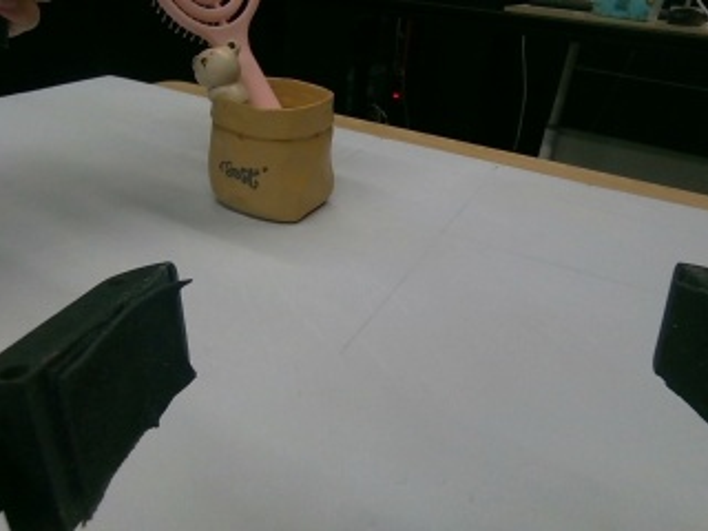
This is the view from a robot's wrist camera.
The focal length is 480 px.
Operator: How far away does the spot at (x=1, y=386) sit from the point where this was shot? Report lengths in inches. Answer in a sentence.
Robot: Relative to the camera, the spot at (x=1, y=386) sits at a depth of 2.1 in.
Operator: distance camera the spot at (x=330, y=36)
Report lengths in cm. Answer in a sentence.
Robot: From the viewpoint of this photo, the spot at (x=330, y=36) is 174.7 cm away.
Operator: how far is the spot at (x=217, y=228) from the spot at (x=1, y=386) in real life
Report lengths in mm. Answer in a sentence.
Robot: From the spot at (x=1, y=386) to the spot at (x=217, y=228) it is 267 mm.
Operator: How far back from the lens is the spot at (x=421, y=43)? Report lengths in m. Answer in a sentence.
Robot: Measured from the camera, the spot at (x=421, y=43) is 1.791 m away.
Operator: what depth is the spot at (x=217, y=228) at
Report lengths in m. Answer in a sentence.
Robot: The camera sees the spot at (x=217, y=228) at a depth of 0.313 m.
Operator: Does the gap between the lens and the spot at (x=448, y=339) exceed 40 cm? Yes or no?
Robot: No
